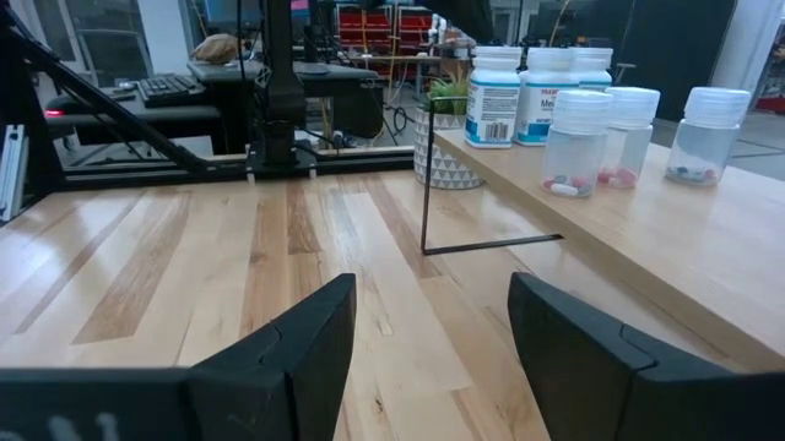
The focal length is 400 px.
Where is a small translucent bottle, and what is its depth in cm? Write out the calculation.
Location: (633, 109)
Endpoints: (623, 188), (633, 87)
Size in pixels = sqrt((633 - 623)^2 + (188 - 87)^2) = 101 px
Actual size ≈ 6.5 cm
Distance from the camera = focal length * actual size / size in pixels = 400 * 6.5 / 101 = 25.7 cm
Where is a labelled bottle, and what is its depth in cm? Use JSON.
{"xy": [546, 77], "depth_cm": 36.1}
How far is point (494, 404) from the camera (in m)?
0.283
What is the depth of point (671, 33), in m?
3.085
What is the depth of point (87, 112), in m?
0.794
